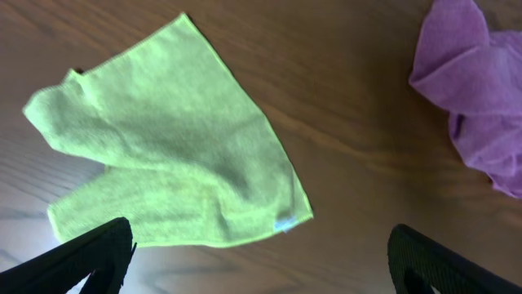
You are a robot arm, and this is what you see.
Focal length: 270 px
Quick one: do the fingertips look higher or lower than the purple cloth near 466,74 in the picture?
Lower.
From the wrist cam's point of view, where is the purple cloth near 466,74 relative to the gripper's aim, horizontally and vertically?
25.9 centimetres to the right, then 1.6 centimetres up.
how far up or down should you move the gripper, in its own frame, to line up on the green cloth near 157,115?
2.6 centimetres down.
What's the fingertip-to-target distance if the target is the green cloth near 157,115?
25.9 centimetres.
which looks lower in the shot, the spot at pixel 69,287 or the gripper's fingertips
The spot at pixel 69,287.
